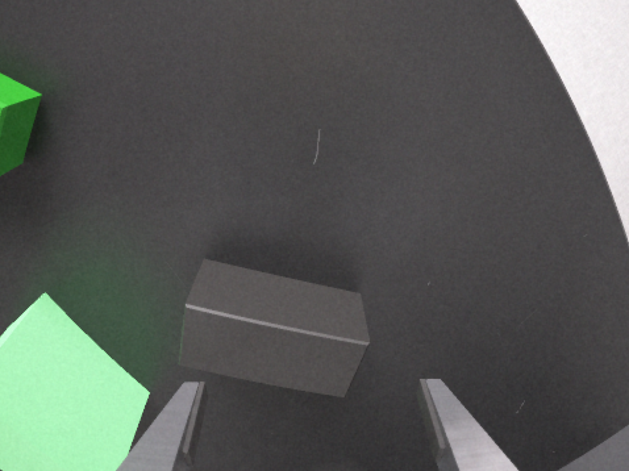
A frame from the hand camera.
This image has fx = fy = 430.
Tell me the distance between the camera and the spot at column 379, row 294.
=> 18.2 cm
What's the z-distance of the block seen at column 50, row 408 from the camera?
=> 14.8 cm
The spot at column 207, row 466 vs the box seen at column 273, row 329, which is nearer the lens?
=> The box seen at column 273, row 329
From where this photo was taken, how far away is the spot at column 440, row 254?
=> 17.4 cm
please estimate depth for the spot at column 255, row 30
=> 13.5 cm
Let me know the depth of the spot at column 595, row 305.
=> 19.0 cm
